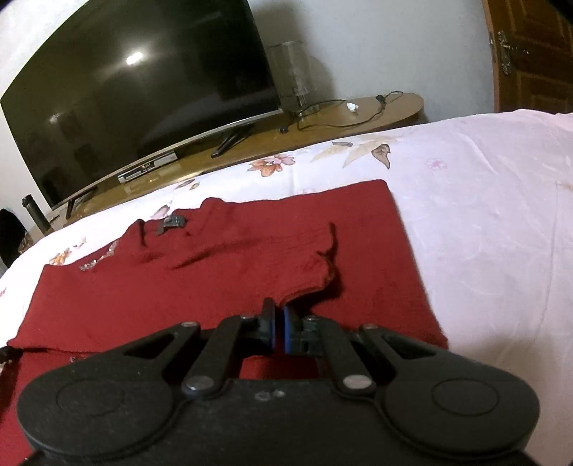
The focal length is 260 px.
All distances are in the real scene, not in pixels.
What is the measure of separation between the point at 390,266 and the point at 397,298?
2.9 centimetres

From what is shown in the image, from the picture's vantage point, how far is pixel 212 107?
2.475 feet

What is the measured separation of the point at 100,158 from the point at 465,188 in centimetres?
114.7

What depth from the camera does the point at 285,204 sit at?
0.825ft

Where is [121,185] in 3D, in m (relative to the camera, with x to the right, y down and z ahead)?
(-0.657, -0.244, 0.939)

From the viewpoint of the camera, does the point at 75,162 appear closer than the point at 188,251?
No

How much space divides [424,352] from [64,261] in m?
0.52

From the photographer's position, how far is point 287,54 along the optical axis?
2.398ft

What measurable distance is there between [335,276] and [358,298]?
0.02 meters

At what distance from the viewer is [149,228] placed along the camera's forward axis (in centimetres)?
31.6

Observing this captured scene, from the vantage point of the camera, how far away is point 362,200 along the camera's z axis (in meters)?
0.22

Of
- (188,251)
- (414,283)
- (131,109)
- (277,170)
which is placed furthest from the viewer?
(131,109)

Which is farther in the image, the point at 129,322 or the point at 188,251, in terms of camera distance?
the point at 188,251

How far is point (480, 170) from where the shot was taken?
0.23 meters

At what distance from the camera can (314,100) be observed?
0.93m

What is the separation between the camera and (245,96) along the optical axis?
734mm

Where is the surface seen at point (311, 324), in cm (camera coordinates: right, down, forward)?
(1.3, 3.2, 10.2)

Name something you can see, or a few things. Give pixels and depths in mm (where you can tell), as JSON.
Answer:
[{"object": "sweater", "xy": [179, 286], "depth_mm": 190}, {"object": "wooden door", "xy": [530, 53]}, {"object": "glass vase", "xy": [292, 75]}]
